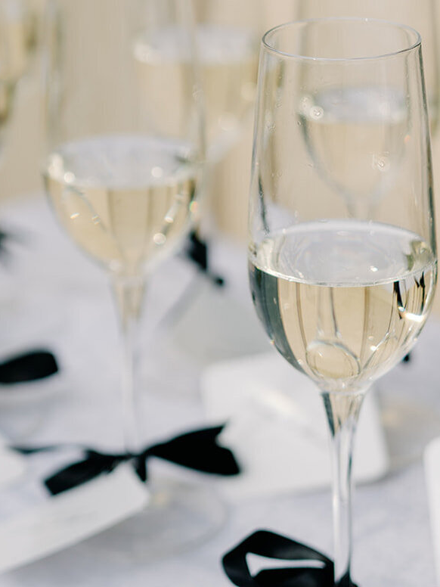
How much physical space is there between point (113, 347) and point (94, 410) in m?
0.12

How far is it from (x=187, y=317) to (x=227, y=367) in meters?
0.15

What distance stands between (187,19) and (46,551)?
0.36 meters

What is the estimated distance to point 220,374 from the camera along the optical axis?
3.39 ft

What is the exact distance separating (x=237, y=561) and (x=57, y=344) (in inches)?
18.5

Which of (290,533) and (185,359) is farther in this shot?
(185,359)

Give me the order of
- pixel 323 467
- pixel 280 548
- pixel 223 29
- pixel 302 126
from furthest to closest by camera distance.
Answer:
pixel 223 29, pixel 323 467, pixel 280 548, pixel 302 126

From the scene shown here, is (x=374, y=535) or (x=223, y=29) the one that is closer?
(x=374, y=535)

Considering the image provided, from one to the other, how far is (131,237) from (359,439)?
0.24 m

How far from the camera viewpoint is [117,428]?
103cm

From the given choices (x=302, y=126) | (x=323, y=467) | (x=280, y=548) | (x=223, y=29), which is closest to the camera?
(x=302, y=126)

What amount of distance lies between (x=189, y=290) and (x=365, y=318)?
2.02ft

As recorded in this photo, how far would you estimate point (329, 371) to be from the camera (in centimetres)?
67

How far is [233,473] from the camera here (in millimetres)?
918

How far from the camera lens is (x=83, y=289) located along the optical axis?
4.25 ft

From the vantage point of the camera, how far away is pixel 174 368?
1.12m

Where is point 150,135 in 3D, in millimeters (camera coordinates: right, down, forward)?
(-48, -110, 873)

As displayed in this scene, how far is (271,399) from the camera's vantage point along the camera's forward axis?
1000 millimetres

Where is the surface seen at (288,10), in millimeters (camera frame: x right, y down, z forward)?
(101, -414, 1826)

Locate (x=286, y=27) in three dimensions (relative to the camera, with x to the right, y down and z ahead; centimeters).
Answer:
(3, -14, 66)

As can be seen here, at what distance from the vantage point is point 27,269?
1347 mm

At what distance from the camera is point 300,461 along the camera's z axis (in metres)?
0.93
